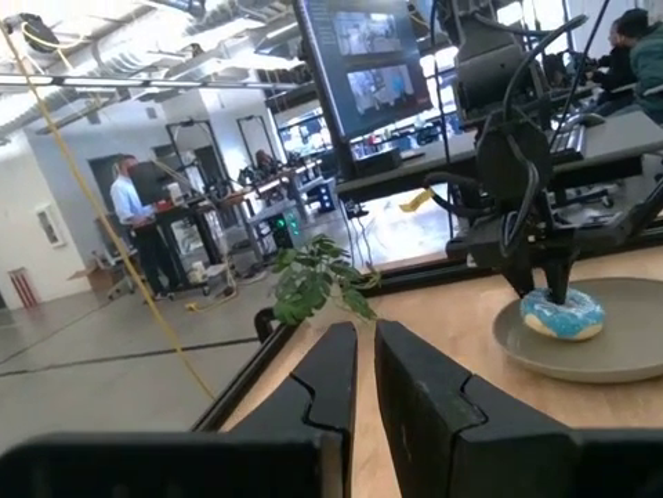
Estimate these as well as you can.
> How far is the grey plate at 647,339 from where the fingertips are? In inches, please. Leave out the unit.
16.8
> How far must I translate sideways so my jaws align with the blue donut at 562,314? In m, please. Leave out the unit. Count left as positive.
-0.234
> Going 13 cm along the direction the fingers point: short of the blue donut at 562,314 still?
yes
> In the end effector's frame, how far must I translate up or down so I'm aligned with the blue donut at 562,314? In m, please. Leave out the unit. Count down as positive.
0.154
